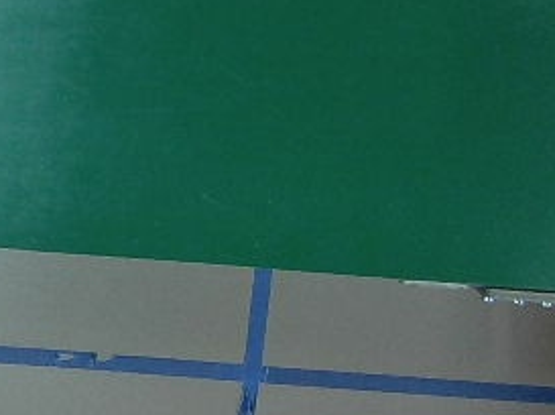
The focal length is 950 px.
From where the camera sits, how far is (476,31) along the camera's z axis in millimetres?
451

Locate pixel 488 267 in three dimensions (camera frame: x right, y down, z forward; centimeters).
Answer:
(10.0, 2.8, 47.7)

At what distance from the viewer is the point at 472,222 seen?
0.471m

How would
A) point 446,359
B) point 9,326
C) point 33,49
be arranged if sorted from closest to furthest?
point 33,49, point 9,326, point 446,359

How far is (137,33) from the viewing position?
0.428m

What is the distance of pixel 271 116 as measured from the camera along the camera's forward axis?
0.445 meters

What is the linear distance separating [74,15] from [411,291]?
25.0 centimetres

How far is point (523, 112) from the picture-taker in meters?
0.463

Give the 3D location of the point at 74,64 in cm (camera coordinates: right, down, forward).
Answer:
(-9.3, -6.6, 42.7)

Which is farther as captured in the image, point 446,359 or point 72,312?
point 446,359

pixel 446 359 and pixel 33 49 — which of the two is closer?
pixel 33 49

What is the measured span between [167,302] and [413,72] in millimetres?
189

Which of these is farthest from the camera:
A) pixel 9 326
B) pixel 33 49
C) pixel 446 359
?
pixel 446 359

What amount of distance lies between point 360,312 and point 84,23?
9.15 inches

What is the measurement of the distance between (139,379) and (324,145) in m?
0.184

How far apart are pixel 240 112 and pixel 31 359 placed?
7.77 inches

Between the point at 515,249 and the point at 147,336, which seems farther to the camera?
the point at 147,336

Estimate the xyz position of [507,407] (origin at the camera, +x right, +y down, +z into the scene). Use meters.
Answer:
(0.129, 0.113, 0.577)

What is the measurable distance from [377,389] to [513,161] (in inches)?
6.54

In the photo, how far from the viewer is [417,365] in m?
0.562

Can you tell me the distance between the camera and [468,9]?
448 millimetres

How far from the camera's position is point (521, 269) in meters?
0.480

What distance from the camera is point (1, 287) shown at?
51.7 centimetres
